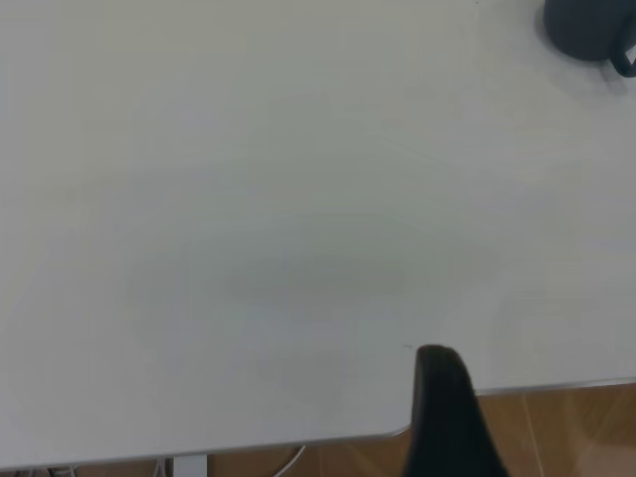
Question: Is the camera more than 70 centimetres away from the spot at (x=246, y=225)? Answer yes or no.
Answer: no

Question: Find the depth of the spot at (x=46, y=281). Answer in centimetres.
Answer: about 46.4 centimetres

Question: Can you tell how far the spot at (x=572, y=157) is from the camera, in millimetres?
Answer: about 512 millimetres

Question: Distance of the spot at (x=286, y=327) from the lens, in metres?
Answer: about 0.449 metres

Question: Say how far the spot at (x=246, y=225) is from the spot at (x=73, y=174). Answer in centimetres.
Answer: about 14.3 centimetres

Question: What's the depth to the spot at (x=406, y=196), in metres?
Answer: about 0.496 metres

